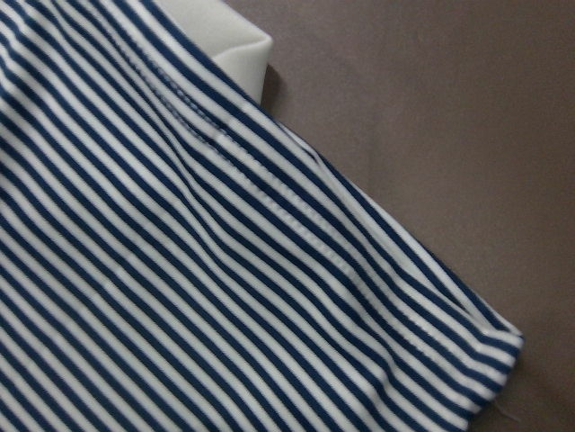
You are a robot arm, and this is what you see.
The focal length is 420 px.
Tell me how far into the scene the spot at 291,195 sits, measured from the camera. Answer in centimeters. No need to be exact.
15 cm.
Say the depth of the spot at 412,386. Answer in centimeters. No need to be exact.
14 cm.
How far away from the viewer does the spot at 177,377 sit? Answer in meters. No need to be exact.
0.15 m.
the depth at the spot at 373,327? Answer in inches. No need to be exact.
6 in.
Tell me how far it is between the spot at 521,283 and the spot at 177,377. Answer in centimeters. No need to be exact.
13 cm.
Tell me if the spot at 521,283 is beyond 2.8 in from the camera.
Yes.
